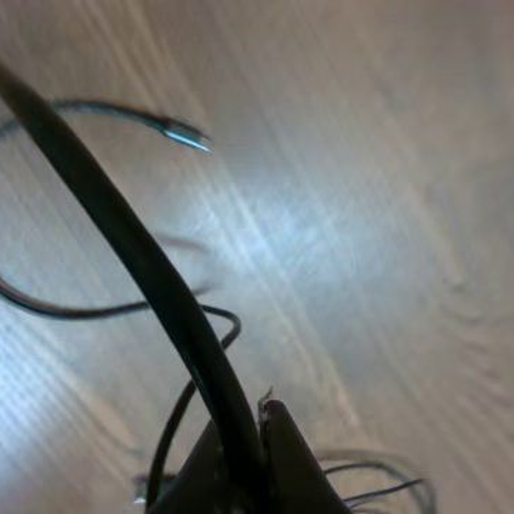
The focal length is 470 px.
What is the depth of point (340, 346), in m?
0.364
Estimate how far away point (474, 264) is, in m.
0.365
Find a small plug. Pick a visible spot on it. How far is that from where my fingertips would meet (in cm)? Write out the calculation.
Where the fingertips would meet: at (256, 421), depth ~ 9.5 cm
Small plug: at (179, 130), depth ~ 30.1 cm
Ahead = object depth - fingertip depth = 30.1 - 9.5 = 20.6 cm
Right of the fingertips ~ -5.2 cm
Down from the fingertips ~ -11.6 cm
Total distance = sqrt(ahead**2 + right**2 + down**2) = sqrt(20.6**2 + (-5.2)**2 + (-11.6)**2) = 24.2 cm
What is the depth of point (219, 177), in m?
0.313
